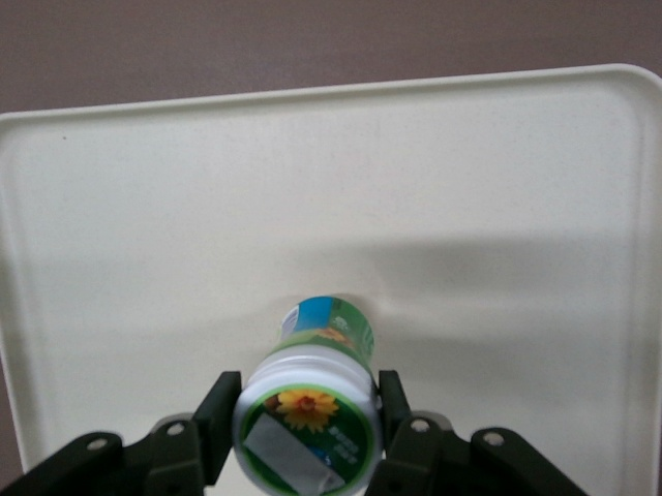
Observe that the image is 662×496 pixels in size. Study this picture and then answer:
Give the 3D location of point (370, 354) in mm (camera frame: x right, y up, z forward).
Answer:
(17, -53, 199)

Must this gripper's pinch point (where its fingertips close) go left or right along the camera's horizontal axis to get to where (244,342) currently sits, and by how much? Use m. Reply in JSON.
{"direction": "left", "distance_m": 0.046}

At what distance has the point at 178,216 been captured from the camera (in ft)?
0.77

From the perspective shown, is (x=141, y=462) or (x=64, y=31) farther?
(x=64, y=31)

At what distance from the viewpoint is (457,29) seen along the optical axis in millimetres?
209

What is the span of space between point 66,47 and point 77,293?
0.14 metres

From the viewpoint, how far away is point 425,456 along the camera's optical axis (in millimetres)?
92

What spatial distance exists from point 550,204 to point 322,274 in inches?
5.23

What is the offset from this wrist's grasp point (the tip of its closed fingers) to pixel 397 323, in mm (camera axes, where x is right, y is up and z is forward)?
(46, 9, 80)

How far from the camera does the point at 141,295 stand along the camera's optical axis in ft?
0.80

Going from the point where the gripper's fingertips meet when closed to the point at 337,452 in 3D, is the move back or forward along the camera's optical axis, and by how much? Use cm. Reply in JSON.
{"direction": "back", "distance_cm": 2.2}

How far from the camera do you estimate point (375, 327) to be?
0.24 metres

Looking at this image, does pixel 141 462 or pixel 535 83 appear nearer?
pixel 141 462

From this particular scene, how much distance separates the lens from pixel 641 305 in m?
0.22

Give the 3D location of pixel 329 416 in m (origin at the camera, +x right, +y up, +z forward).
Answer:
(-0.002, -0.055, 0.131)

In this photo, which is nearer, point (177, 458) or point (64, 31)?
point (177, 458)

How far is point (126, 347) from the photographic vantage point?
9.83 inches

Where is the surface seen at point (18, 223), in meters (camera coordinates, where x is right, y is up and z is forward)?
(-0.195, 0.015, 0.242)

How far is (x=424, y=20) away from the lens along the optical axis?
209 mm

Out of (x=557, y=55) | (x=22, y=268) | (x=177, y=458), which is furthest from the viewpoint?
(x=22, y=268)

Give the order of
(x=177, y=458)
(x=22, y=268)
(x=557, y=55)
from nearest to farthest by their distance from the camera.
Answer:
(x=177, y=458) < (x=557, y=55) < (x=22, y=268)

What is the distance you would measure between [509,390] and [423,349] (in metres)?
0.06

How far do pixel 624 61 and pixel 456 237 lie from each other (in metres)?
0.12

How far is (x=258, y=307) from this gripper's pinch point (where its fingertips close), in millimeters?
94

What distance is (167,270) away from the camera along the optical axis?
0.24m

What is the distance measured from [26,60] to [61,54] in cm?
2.2

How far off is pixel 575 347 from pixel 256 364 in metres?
0.19
